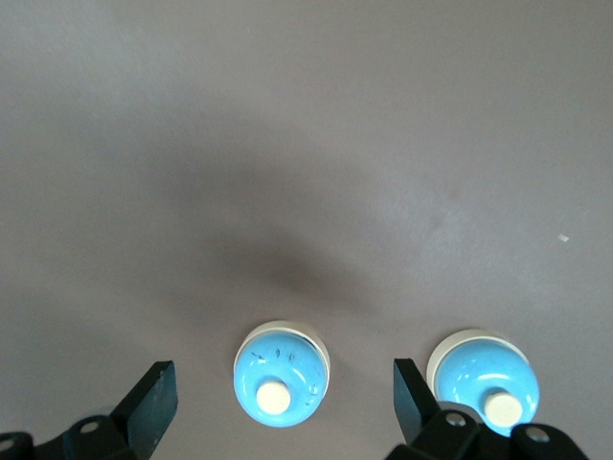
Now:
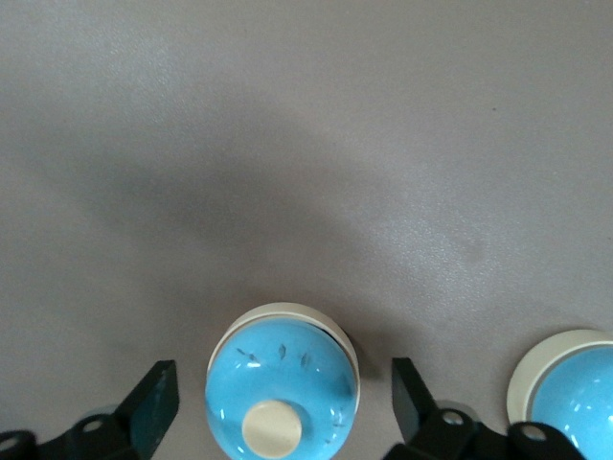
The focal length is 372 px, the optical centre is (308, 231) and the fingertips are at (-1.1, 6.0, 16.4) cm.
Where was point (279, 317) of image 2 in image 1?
[275, 331]
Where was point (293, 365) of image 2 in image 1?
[284, 360]
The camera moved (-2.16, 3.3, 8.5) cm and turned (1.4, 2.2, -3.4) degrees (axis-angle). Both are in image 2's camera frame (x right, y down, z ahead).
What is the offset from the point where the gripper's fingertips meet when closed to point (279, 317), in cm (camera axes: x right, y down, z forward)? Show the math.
Same point in image 1: (275, 331)
Lens distortion: small
Corrected for the turn = (275, 331) rotated by (-1.4, -2.2, 3.4) degrees = (254, 339)
Shift in x = 254 - 279 = -25 px
Pixels from centre = 254 - 308 = -54 px
Depth = (focal length * move right - pixels from centre * move ahead) / shift = (372 * (-2.16) - (-54) * 8.5) / (-25) = (-803.52 - (-459)) / (-25) = -344.52 / (-25) = 13.8 cm
Right of the camera = (x - centre x) * depth / focal length = (279 - 308) * 13.8 / 372 = -1.1 cm
Down from the camera = (y - centre y) * depth / focal length = (317 - 231) * 13.8 / 372 = 3.2 cm
Offset = (right, down, depth) - fingertips = (-1.1, 3.2, 13.8) - (-1.1, 6.0, 16.4) = (0.0, -2.8, -2.6) cm
Would the fingertips close on that exact spot? no
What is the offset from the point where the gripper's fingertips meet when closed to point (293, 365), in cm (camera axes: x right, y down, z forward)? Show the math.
Same point in image 1: (284, 360)
Lens distortion: small
Corrected for the turn = (284, 360) rotated by (-1.4, -2.2, 3.4) degrees = (261, 369)
Shift in x = 261 - 293 = -32 px
Pixels from centre = 261 - 308 = -47 px
Depth = (focal length * move right - pixels from centre * move ahead) / shift = (372 * (-2.16) - (-47) * 8.5) / (-32) = (-803.52 - (-399.5)) / (-32) = -404.02 / (-32) = 12.6 cm
Right of the camera = (x - centre x) * depth / focal length = (293 - 308) * 12.6 / 372 = -0.5 cm
Down from the camera = (y - centre y) * depth / focal length = (365 - 231) * 12.6 / 372 = 4.5 cm
Offset = (right, down, depth) - fingertips = (-0.5, 4.5, 12.6) - (-1.1, 6.0, 16.4) = (0.6, -1.5, -3.8) cm
Would the fingertips close on that exact spot? no
